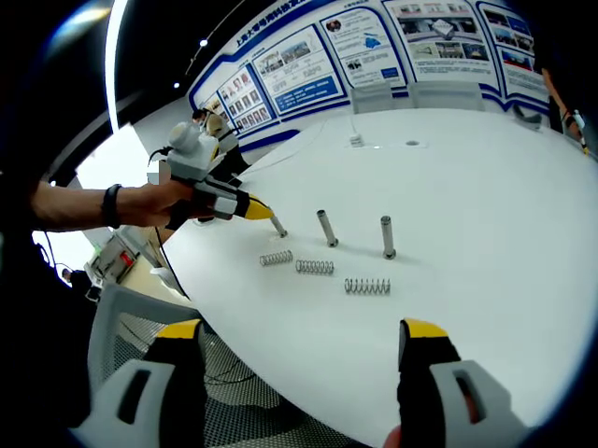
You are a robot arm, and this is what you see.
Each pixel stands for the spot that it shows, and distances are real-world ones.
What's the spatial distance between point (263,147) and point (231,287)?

3488 millimeters.

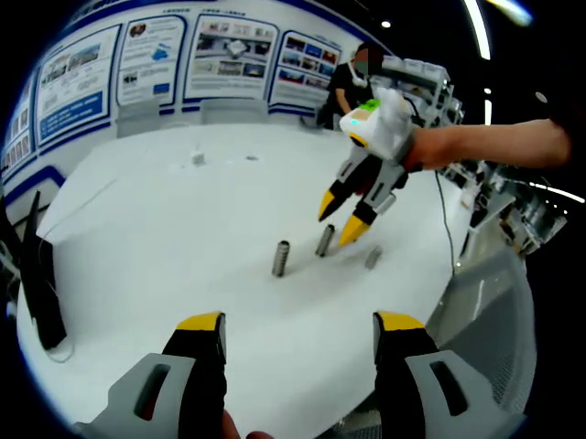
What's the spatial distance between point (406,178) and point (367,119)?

93 millimeters.

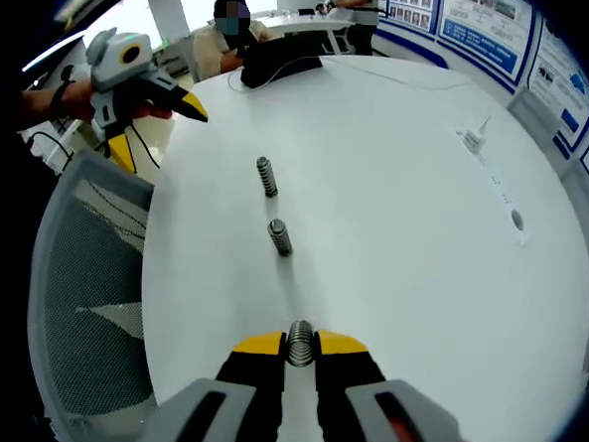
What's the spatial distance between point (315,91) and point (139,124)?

3115 millimeters.

